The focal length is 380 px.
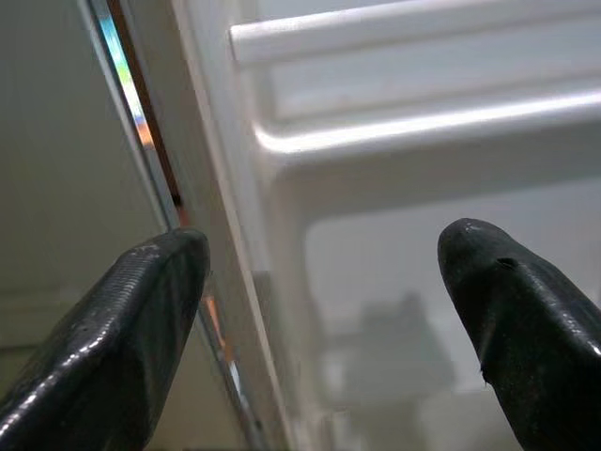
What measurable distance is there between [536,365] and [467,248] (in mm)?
28

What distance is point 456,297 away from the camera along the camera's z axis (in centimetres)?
9.1

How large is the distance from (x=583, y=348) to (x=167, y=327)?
0.071 meters

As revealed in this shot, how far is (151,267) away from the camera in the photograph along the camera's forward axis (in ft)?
0.232

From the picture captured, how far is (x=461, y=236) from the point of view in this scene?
91mm

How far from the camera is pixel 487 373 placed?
3.10 inches

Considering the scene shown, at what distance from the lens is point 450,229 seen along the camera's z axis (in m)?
0.097

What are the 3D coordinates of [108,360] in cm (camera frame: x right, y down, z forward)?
(-3.0, 2.0, 5.7)

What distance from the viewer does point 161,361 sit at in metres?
0.073

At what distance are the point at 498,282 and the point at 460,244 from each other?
17 mm

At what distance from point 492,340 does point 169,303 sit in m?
0.065

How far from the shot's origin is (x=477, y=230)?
88 millimetres

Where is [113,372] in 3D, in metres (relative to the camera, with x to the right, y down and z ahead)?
(-0.029, 0.023, 0.058)

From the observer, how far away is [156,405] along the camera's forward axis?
0.239 ft

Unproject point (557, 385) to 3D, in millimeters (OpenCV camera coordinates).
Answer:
(40, 26, 61)

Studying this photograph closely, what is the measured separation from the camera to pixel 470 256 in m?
0.083
